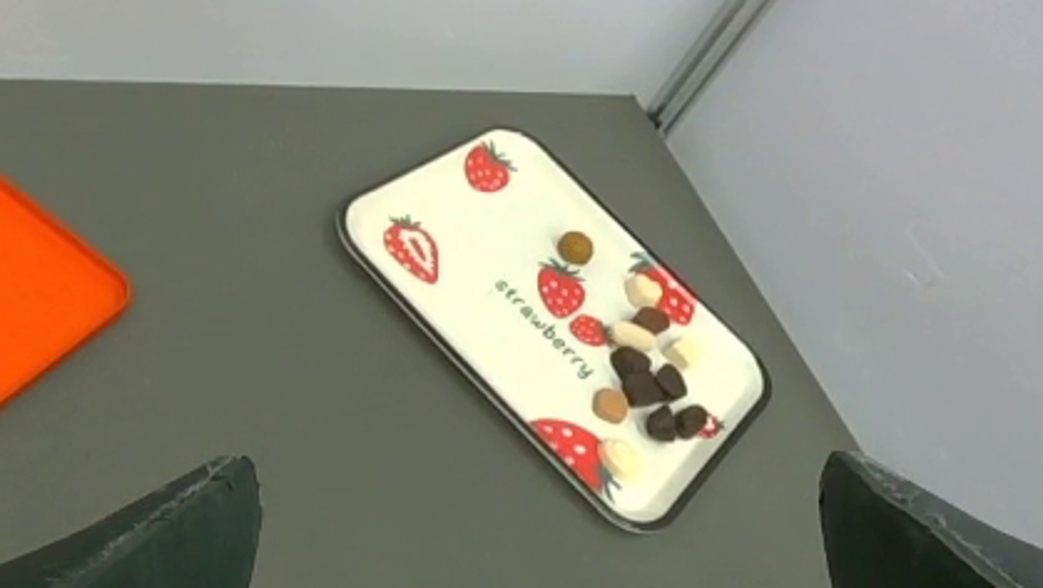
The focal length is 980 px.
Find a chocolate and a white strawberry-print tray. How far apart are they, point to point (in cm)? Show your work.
Chocolate: at (670, 377), depth ≈ 81.7 cm
White strawberry-print tray: at (459, 232), depth ≈ 81.8 cm
Offset across the image ≈ 21.5 cm
Depth offset = 81.8 - 81.7 = 0.1 cm
Straight-line distance = √(offset across the image² + depth offset²) = √(21.5² + 0.1²) = 21.5 cm
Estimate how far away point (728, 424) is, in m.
0.832
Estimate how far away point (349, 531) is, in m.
0.620
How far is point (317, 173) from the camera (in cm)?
78.7
